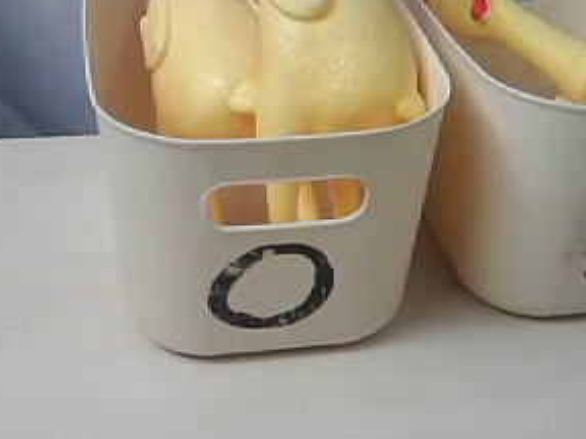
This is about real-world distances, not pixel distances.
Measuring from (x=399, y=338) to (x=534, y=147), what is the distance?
0.427 feet

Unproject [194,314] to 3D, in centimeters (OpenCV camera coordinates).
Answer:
(-5.1, 4.9, 51.5)

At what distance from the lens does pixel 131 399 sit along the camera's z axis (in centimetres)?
51.3

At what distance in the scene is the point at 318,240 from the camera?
494 mm

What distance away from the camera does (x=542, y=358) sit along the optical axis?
55.2cm

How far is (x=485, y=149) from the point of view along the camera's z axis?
1.754ft

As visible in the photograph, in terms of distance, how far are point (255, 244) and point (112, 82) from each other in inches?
5.78

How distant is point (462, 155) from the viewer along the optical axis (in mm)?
555

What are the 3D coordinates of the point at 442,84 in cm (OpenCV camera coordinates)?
(7.5, -6.8, 51.0)

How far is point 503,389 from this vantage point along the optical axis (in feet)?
1.744

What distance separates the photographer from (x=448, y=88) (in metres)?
0.500

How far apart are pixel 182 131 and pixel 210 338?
121 mm

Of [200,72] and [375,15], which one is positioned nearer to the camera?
[375,15]

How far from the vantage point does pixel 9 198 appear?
660 millimetres

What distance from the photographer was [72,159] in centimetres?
70.3

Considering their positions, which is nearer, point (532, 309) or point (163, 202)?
point (163, 202)

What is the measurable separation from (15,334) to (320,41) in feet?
0.759

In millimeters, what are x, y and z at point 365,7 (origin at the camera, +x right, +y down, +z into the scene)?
(36, -107, 516)

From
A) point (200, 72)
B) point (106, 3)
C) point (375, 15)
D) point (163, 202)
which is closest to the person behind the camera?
point (163, 202)

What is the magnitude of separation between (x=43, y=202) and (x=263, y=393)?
22.6 centimetres

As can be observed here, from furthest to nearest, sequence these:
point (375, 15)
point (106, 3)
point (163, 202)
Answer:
point (106, 3) → point (375, 15) → point (163, 202)

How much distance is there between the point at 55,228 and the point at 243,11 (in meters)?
0.183

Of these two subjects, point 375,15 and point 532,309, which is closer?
point 375,15
